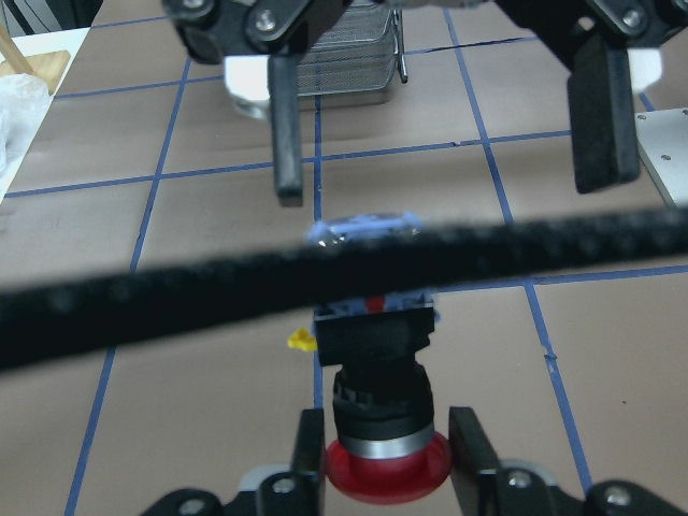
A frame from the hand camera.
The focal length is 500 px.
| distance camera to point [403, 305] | 129 mm. |
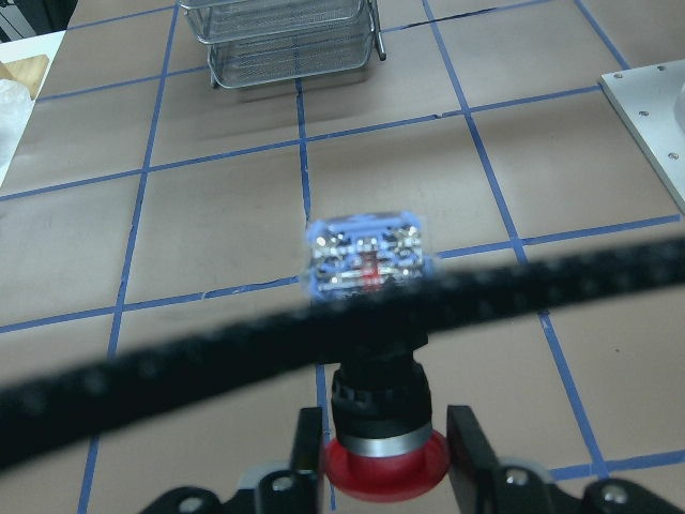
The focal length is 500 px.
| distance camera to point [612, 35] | 759 mm. |
